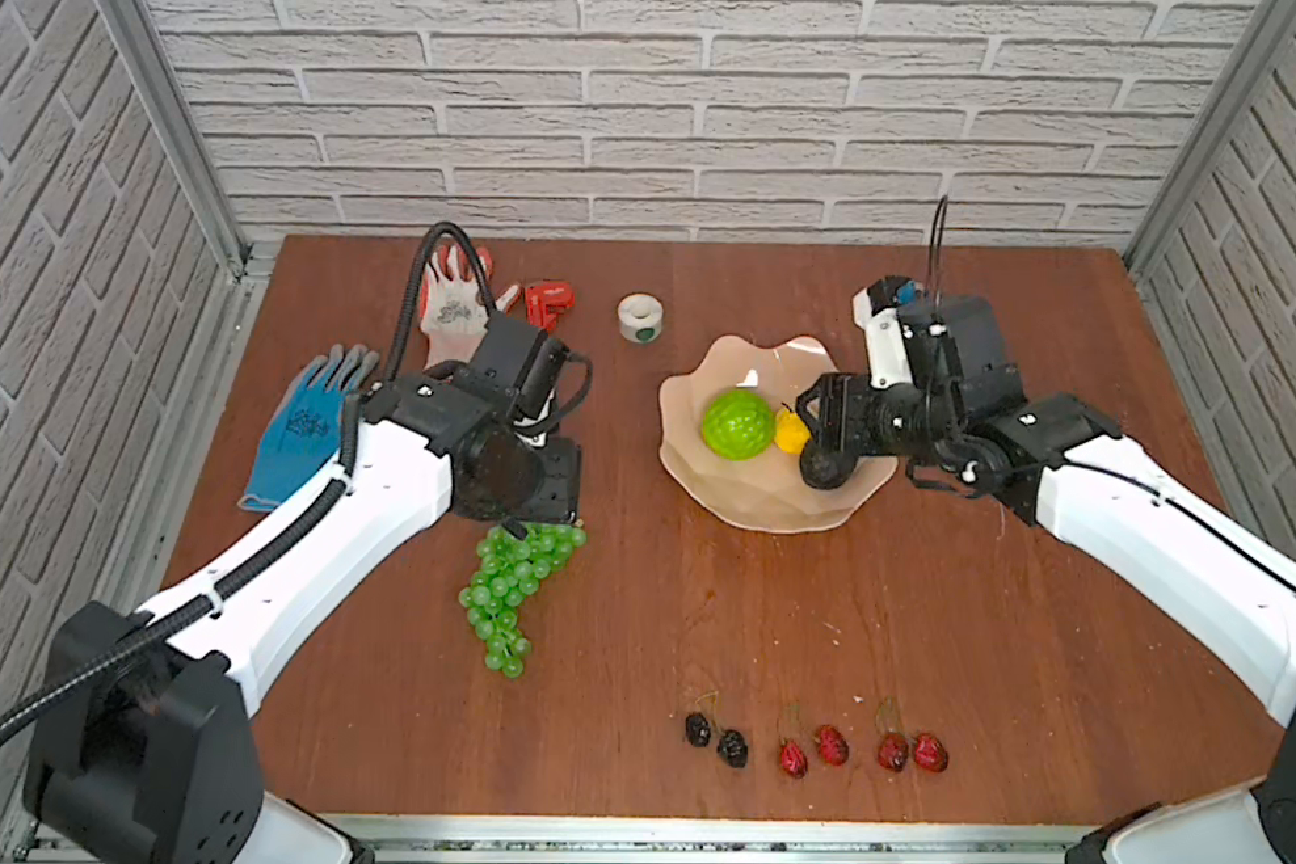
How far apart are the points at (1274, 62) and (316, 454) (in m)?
1.119
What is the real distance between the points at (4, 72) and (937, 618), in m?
0.986
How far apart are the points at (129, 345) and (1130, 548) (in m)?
0.975
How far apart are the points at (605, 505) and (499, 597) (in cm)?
16.4
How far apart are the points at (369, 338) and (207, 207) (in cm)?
26.8
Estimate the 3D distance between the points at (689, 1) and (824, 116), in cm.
22.0
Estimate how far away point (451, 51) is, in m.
1.060
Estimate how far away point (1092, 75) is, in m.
1.090
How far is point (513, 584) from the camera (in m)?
0.906
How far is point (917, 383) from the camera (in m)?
0.690
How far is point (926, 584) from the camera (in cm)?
96.0
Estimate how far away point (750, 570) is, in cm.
96.0
